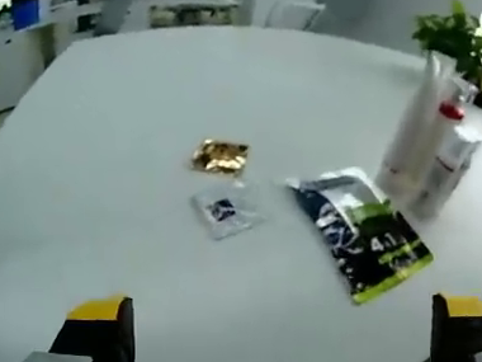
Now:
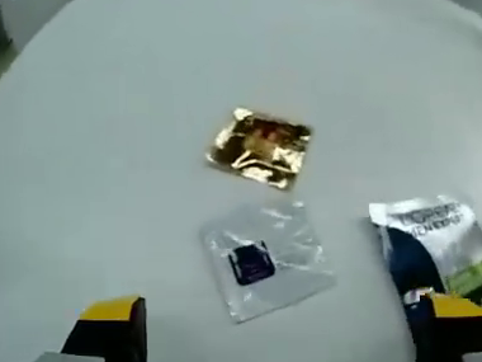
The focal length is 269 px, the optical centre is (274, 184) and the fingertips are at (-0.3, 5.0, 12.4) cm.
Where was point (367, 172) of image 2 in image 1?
[287, 164]
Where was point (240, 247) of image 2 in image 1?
[218, 200]
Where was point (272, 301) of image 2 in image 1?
[239, 226]
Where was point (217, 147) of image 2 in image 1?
[194, 159]
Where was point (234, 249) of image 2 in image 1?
[214, 202]
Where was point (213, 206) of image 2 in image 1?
[196, 187]
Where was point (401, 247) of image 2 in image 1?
[313, 199]
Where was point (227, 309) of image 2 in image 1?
[211, 233]
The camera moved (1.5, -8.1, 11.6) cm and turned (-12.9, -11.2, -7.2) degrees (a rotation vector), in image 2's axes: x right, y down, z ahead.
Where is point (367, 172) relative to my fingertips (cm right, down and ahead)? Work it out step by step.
Same point in image 1: (287, 164)
Lens distortion: small
Corrected for the turn = (287, 164) rotated by (12.9, 11.2, 7.2) degrees = (349, 105)
Disparity in y = 105 - 172 = -67 px
Pixels from centre = 105 - 184 = -79 px
Depth = (focal length × move down - pixels from centre × move ahead) / disparity = (269 × (-8.1) - (-79) × 11.6) / (-67) = (-2178.9 - (-916.4)) / (-67) = -1262.5 / (-67) = 18.8 cm
Right of the camera ≈ 6.8 cm
Down from the camera ≈ -0.9 cm
Offset = (right, down, depth) - fingertips = (6.8, -0.9, 18.8) - (-0.3, 5.0, 12.4) = (7.1, -5.9, 6.4) cm
Would the fingertips close on that exact spot? no
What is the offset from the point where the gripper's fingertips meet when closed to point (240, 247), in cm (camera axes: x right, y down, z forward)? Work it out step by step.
Same point in image 1: (218, 200)
Lens distortion: small
Corrected for the turn = (218, 200) rotated by (12.9, 11.2, 7.2) degrees = (273, 135)
Disparity in y = 135 - 247 = -112 px
Pixels from centre = 135 - 184 = -49 px
Depth = (focal length × move down - pixels from centre × move ahead) / disparity = (269 × (-8.1) - (-49) × 11.6) / (-112) = (-2178.9 - (-568.4)) / (-112) = -1610.5 / (-112) = 14.4 cm
Right of the camera = (x - centre x) × depth / focal length = (240 - 274) × 14.4 / 269 = -1.8 cm
Down from the camera = (y - centre y) × depth / focal length = (247 - 184) × 14.4 / 269 = 3.4 cm
Offset = (right, down, depth) - fingertips = (-1.8, 3.4, 14.4) - (-0.3, 5.0, 12.4) = (-1.5, -1.6, 2.0) cm
Would the fingertips close on that exact spot? no
